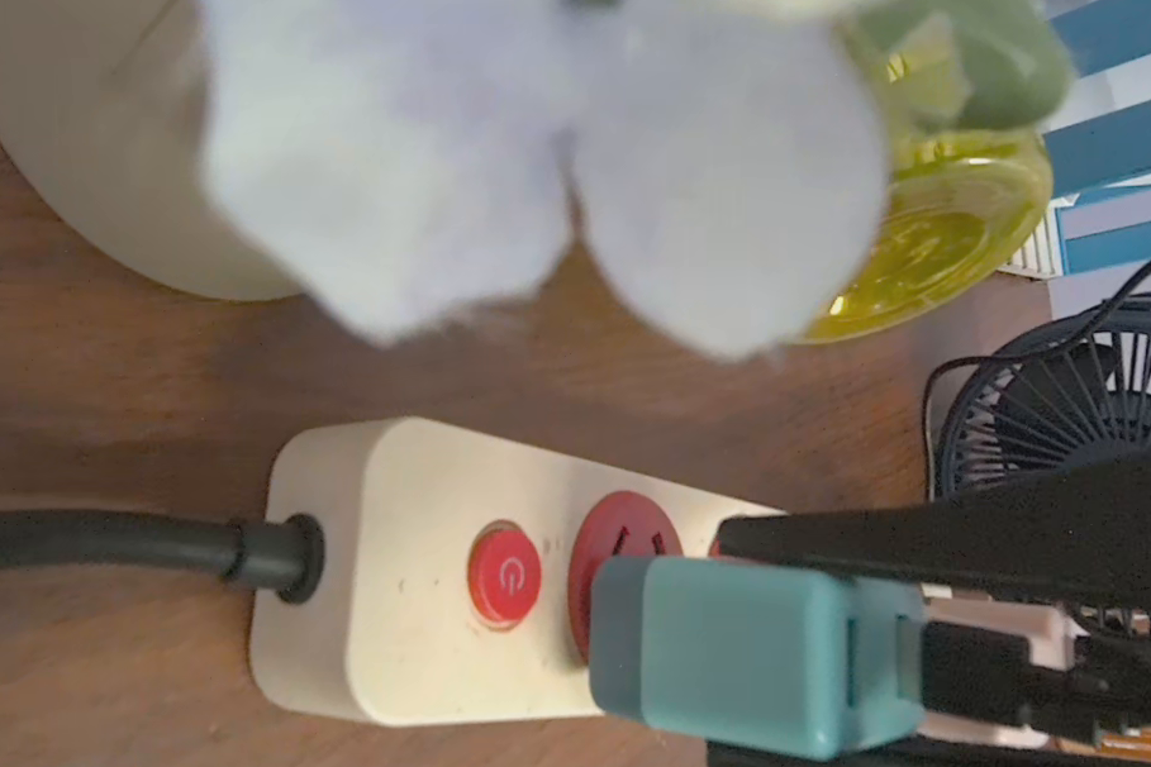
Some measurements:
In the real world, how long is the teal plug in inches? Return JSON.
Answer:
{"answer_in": 2.2}
